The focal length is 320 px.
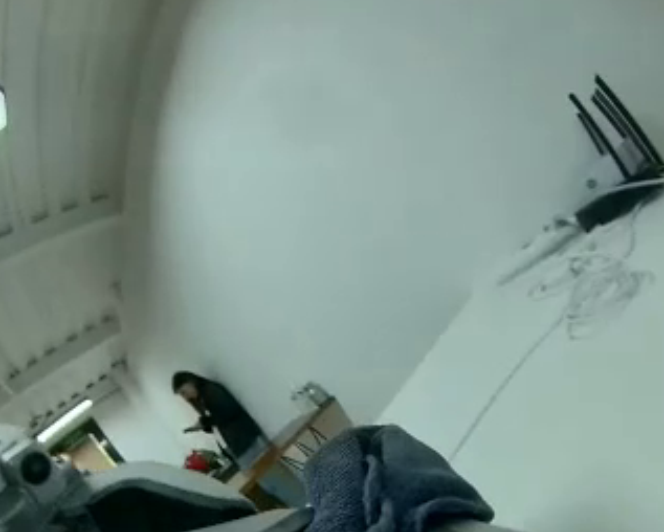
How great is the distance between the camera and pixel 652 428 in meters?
0.109

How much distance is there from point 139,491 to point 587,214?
716 mm

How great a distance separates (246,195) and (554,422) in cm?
146.4

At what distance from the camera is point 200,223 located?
5.811ft

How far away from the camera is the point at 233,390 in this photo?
7.399 feet

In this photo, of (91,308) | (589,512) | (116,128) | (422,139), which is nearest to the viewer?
(589,512)

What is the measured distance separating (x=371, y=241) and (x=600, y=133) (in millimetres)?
780

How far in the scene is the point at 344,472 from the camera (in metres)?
0.090

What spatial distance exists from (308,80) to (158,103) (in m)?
1.100

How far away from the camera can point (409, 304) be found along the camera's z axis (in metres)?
1.108

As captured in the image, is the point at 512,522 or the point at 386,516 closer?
the point at 386,516

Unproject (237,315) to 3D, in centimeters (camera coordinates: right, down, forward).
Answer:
(-55.4, 27.1, 182.5)

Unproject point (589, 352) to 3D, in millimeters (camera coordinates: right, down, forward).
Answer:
(229, 64, 222)

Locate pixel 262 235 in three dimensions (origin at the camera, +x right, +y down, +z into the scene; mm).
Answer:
(-312, -142, 1477)

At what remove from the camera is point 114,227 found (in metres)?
2.645

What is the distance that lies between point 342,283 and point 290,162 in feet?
1.676

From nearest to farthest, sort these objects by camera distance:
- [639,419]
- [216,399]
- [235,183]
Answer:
[639,419] < [235,183] < [216,399]

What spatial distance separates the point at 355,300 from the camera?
4.136 feet

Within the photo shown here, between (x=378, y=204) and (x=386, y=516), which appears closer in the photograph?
(x=386, y=516)

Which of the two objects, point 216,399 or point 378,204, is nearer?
point 378,204

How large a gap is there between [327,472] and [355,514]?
0.061 ft

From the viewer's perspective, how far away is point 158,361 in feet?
10.601

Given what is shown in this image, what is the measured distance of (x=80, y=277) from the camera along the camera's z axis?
9.133 feet
